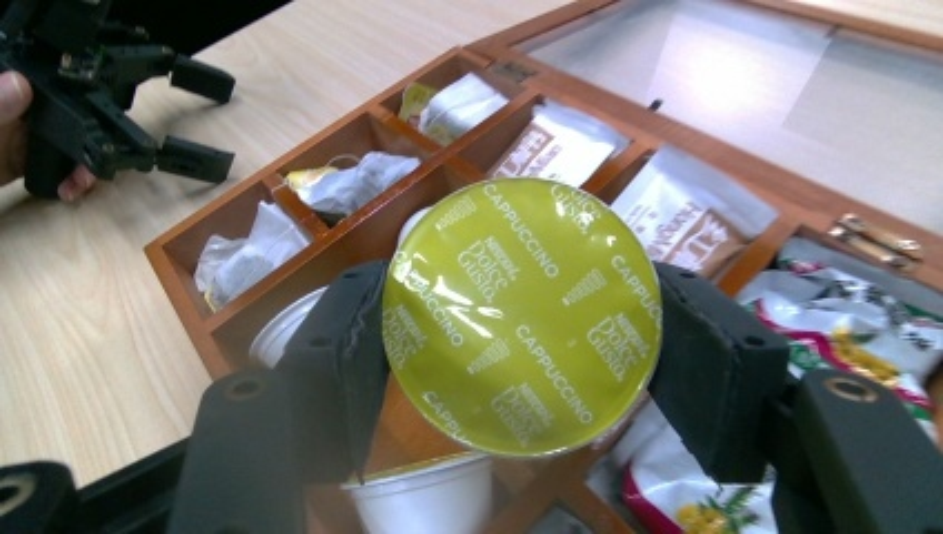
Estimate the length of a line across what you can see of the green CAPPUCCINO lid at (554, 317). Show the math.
Physical span ≈ 4.9 cm
Edges: (383, 317), (659, 317)
Apparent span = 659 − 383 = 276 px
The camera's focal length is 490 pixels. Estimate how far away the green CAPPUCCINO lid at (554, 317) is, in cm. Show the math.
Distance = focal length × physical span ÷ apparent span = 490 × 4.9 ÷ 276 = 8.7 cm
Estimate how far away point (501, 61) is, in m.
0.265
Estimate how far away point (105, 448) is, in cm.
22.3
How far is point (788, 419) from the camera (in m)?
0.065
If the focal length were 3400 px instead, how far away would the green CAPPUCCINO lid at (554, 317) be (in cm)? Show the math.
Distance = focal length × physical span ÷ apparent span = 3400 × 4.9 ÷ 276 = 60.4 cm
